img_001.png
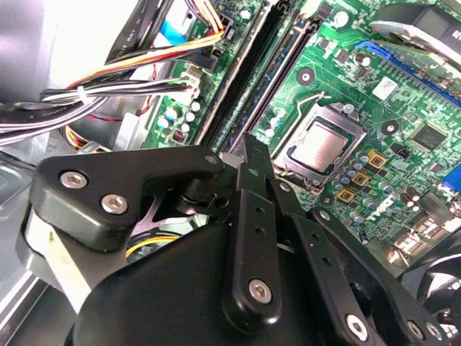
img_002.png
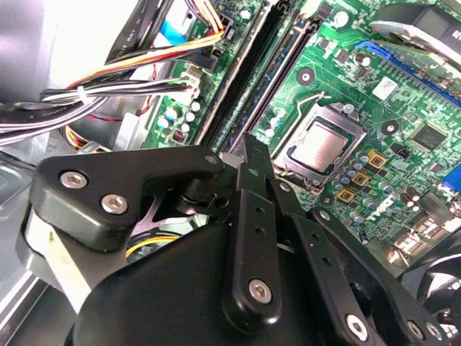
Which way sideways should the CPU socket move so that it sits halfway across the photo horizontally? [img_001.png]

left

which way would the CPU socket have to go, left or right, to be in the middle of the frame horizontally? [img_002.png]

left

